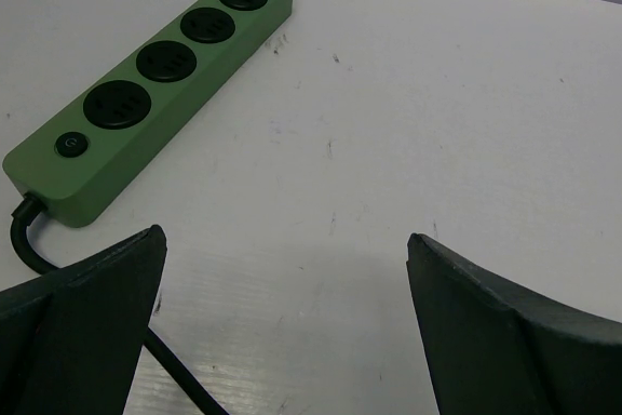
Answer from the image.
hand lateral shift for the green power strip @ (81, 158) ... 11.2 cm left
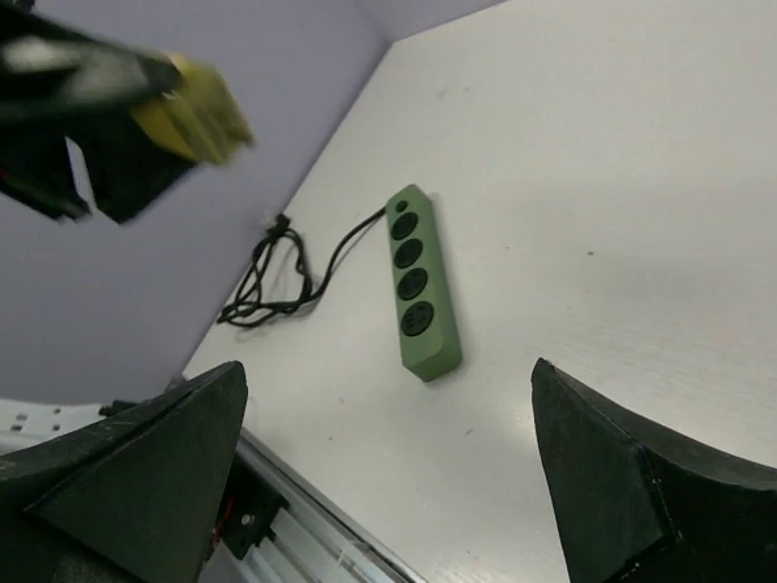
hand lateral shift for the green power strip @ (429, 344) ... 2.6 cm right
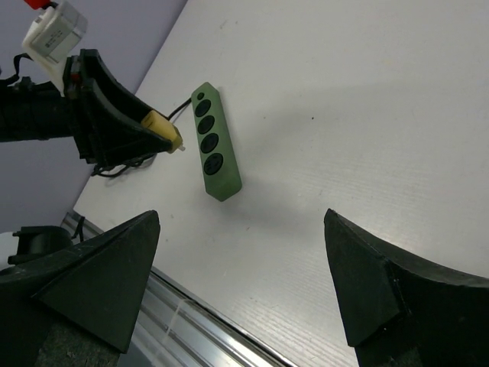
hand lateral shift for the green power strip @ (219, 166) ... 4.2 cm left
